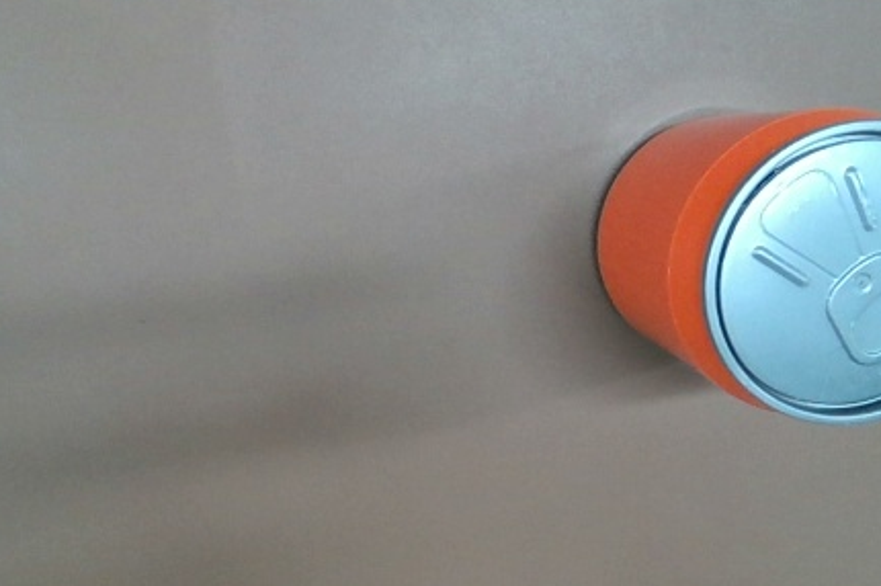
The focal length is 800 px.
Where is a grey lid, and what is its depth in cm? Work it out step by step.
Position in the image: (855, 277)
Edges: (856, 123), (856, 421)
Size in pixels = 421 - 123 = 298 px
Real size ≈ 16.4 cm
Distance = focal length * real size / size in pixels = 800 * 16.4 / 298 = 44.0 cm
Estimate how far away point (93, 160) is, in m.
0.59
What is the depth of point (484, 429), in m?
0.65
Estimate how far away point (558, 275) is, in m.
0.62
